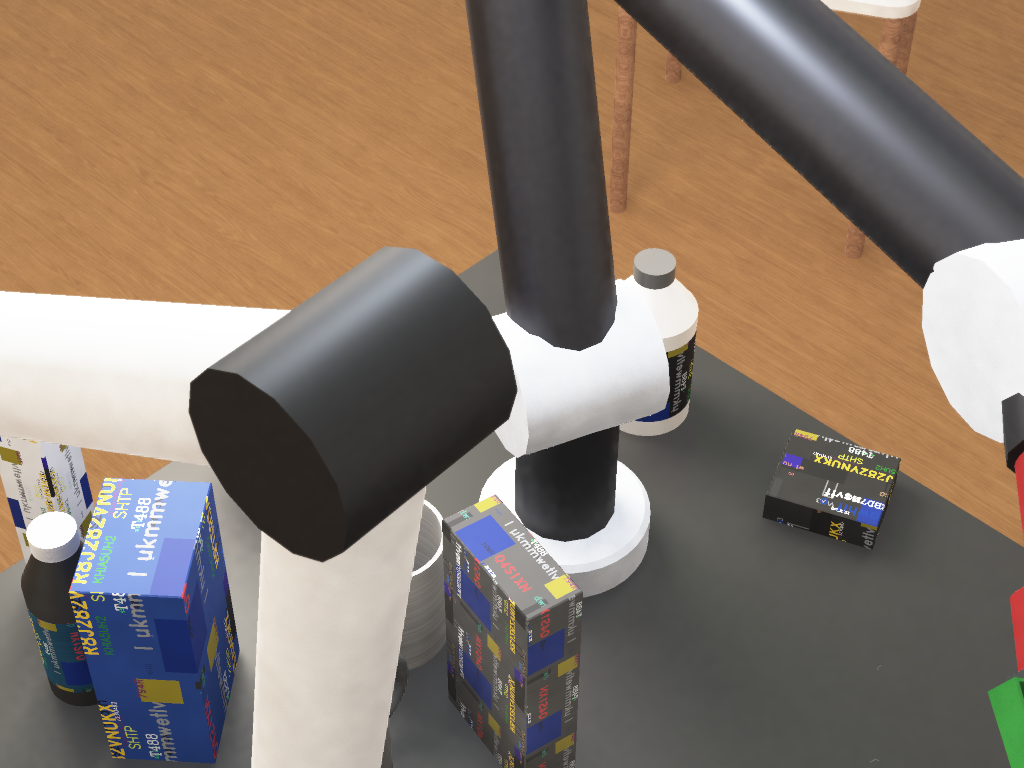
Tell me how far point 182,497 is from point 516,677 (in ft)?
0.747

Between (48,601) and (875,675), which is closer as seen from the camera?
(48,601)

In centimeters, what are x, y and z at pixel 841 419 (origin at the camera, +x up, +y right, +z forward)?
(-5.0, 46.5, 252.9)

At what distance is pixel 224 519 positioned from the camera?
1.286 metres

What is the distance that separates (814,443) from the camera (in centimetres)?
130.6

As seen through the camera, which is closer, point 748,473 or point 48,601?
point 48,601

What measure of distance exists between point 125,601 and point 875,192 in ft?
1.580

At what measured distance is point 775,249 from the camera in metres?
2.799

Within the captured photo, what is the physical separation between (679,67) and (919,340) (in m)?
0.736

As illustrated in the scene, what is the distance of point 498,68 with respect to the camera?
103.4 centimetres

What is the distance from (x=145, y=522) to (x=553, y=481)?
0.275 meters

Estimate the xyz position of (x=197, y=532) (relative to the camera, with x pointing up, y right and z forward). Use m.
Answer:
(-0.088, -0.185, 1.056)

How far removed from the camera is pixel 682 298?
1286mm

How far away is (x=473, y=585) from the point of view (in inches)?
41.29

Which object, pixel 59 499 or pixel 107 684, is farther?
pixel 59 499

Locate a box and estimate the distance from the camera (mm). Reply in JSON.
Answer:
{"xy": [157, 619], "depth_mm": 1036}

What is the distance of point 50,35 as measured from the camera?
323.0 centimetres

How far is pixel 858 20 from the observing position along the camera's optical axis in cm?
327.1
